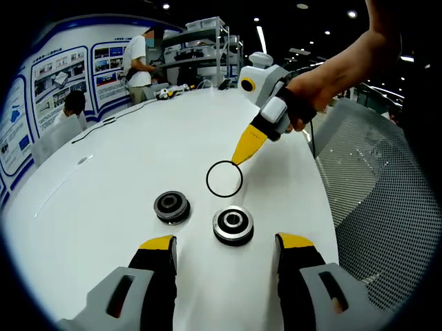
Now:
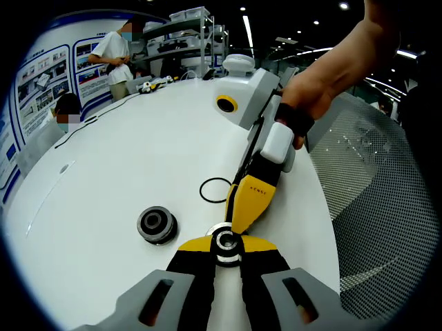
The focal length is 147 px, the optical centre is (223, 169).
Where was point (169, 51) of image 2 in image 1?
[186, 60]
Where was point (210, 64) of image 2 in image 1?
[225, 74]
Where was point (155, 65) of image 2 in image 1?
[171, 73]
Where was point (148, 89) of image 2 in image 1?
[165, 95]
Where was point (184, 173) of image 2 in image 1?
[199, 168]
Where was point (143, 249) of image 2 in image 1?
[156, 227]
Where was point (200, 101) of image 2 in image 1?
[216, 108]
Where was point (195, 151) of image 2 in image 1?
[210, 151]
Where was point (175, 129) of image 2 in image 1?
[192, 132]
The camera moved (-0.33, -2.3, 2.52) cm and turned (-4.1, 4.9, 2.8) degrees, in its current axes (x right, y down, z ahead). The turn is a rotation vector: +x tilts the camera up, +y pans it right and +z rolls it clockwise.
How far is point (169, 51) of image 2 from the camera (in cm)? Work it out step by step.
Match in image 1: (186, 60)
Lens distortion: too large to triangulate
Depth ~ 156.1 cm
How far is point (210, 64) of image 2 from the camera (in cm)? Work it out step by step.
Match in image 1: (225, 74)
Lens distortion: too large to triangulate
Depth ~ 218.4 cm
